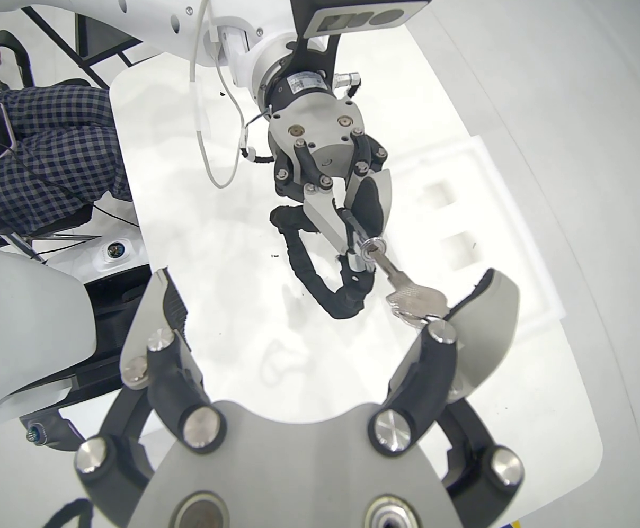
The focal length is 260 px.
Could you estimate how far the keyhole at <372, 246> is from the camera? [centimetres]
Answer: 16 cm.
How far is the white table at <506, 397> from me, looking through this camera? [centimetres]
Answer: 39 cm.
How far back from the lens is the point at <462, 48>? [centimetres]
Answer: 116 cm.
